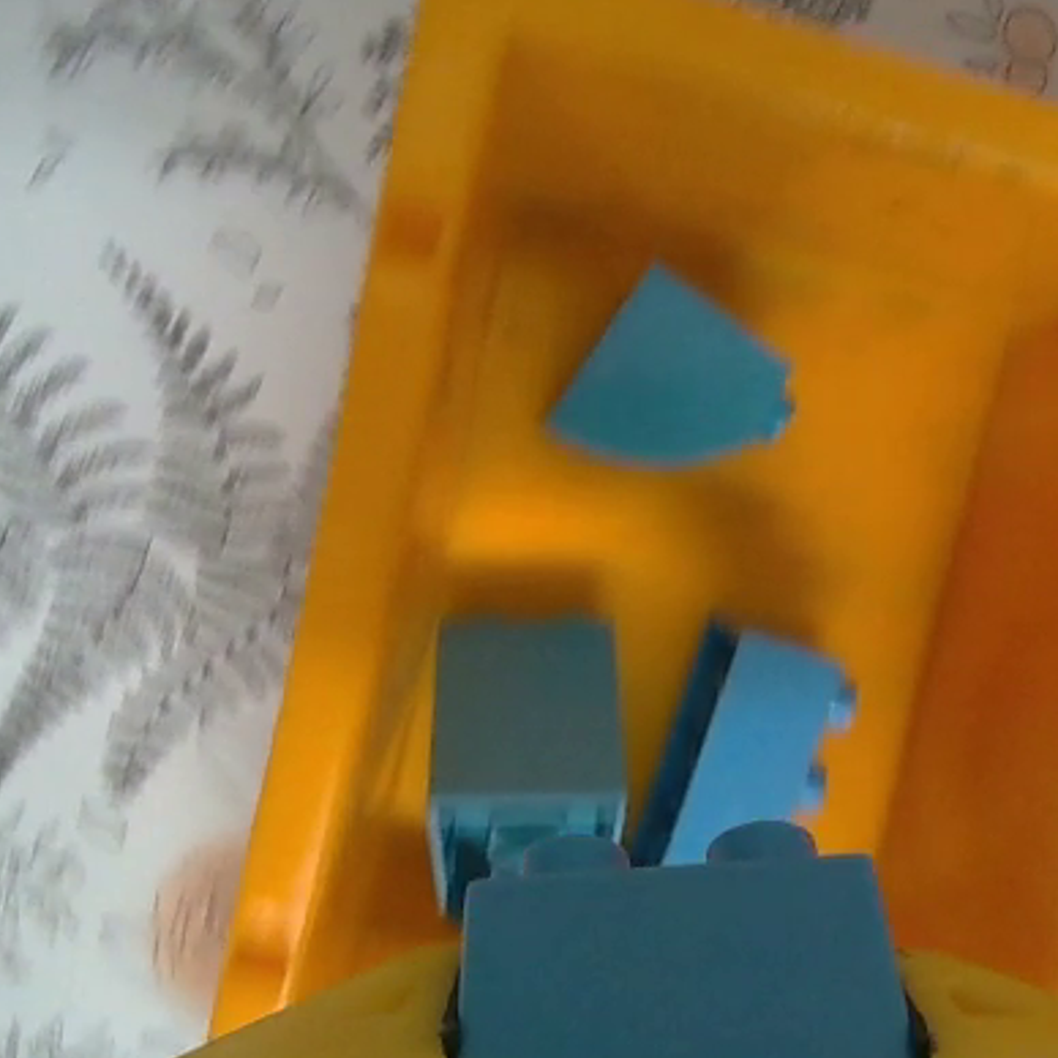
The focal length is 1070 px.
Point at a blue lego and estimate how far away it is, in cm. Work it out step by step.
Position in the image: (674, 388)
Edges: (597, 343), (747, 443)
Span in the image = √((747 - 597)² + (443 - 343)²) = 180 px
True span ≈ 2.9 cm
Distance from the camera = focal length · true span / span in the image = 1070 · 2.9 / 180 = 17.2 cm
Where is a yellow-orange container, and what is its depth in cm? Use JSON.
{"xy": [1045, 317], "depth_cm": 18.8}
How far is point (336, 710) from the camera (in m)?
0.128
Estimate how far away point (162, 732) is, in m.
0.200
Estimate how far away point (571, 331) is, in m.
0.197
